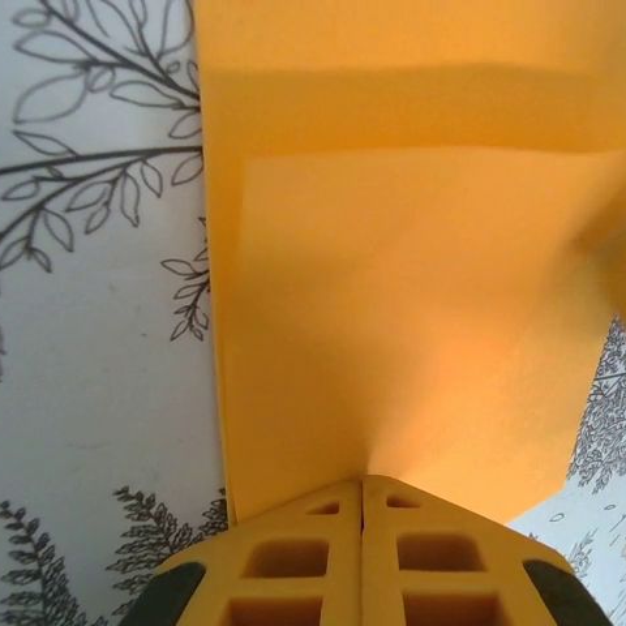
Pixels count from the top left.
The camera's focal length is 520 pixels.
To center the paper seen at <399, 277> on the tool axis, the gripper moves 5 millimetres right and 43 millimetres up.
